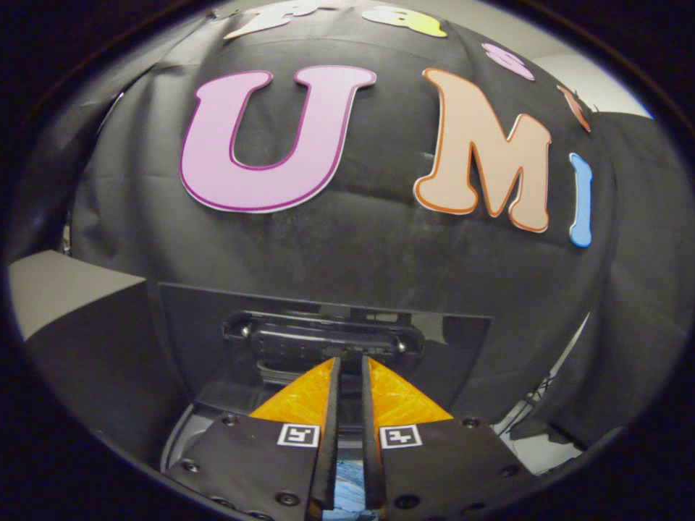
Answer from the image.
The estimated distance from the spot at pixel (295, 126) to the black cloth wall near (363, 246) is 23 centimetres.
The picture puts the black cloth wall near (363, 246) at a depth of 33 centimetres.
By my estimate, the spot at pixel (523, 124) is 28 centimetres from the camera.
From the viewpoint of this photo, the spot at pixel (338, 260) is 34 centimetres away.
